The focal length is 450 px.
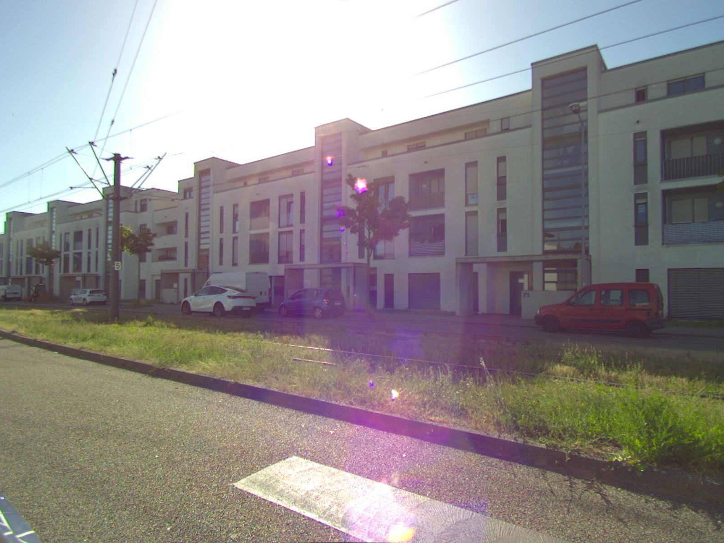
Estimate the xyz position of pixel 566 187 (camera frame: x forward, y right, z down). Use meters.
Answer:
(23.36, 10.38, -4.19)

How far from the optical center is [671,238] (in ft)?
67.9

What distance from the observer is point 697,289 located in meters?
20.1

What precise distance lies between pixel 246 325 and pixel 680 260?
740 inches

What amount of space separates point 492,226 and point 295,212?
15.5 m

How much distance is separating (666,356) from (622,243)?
14.0 meters

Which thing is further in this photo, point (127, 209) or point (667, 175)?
point (127, 209)

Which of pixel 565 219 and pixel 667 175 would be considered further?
pixel 565 219

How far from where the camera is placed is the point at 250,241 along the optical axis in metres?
37.8

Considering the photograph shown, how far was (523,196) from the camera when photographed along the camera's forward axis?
24.4 meters

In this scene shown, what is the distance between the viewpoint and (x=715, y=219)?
779 inches

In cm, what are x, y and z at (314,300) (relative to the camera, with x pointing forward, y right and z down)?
(2291, -244, 143)

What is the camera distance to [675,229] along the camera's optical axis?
20.6 meters

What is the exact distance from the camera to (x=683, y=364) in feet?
28.3

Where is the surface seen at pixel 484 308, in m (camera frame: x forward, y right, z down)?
(25.53, 6.83, 2.01)

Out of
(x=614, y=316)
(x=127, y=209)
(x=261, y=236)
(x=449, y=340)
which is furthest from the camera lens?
(x=127, y=209)

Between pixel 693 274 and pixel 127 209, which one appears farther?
pixel 127 209

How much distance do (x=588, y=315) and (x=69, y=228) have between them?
206ft

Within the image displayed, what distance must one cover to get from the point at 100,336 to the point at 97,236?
166 feet

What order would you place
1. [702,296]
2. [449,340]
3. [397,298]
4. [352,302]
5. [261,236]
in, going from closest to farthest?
[449,340]
[702,296]
[397,298]
[352,302]
[261,236]

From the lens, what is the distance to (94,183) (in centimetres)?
1932

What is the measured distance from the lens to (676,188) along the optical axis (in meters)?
21.3

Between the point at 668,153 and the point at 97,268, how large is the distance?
56.2 meters
